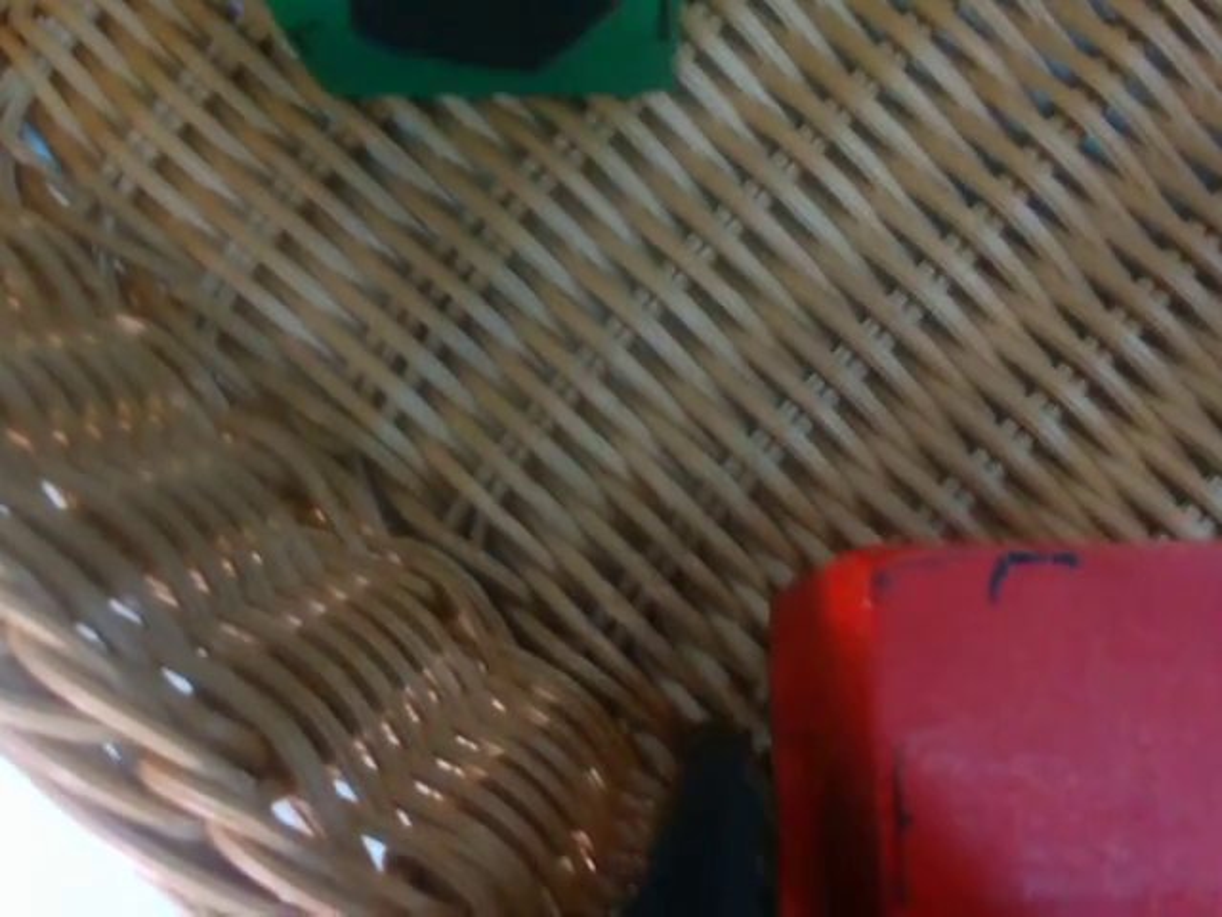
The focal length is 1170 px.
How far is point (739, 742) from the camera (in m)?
0.11
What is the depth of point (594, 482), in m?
0.16
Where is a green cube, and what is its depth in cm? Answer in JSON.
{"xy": [478, 50], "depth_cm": 12.6}
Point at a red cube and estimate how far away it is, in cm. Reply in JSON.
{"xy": [1014, 736], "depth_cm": 10.4}
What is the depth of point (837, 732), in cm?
10.9
